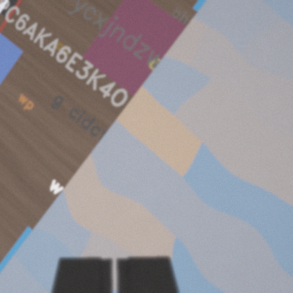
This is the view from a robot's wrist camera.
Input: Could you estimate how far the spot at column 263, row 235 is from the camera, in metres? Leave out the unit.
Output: 0.168
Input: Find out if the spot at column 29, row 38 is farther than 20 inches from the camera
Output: no
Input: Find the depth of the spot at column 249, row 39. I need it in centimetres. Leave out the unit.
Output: 17.4
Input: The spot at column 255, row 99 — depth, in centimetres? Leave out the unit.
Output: 17.2
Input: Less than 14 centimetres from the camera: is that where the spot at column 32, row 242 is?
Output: no
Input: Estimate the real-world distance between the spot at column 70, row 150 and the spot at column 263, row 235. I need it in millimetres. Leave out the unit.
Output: 83
